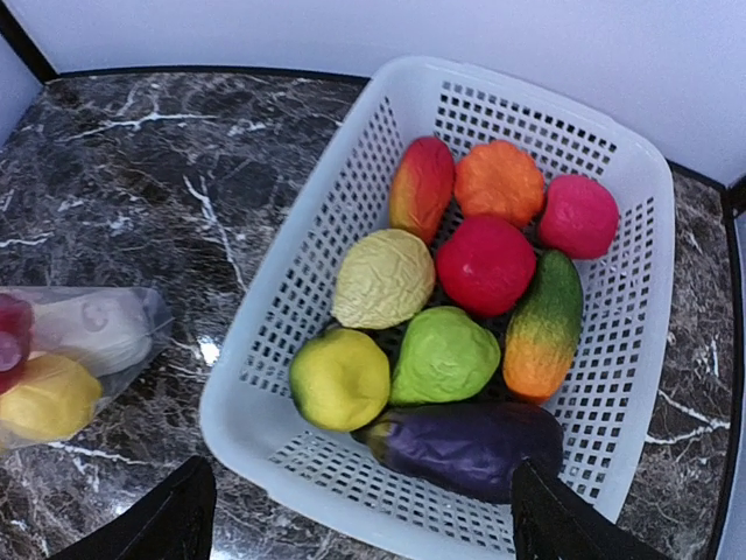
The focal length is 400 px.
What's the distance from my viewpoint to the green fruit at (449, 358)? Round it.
25 cm.
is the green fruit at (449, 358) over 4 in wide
No.
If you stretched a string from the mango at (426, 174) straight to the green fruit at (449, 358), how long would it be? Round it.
15 cm.
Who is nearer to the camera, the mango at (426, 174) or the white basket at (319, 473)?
The white basket.
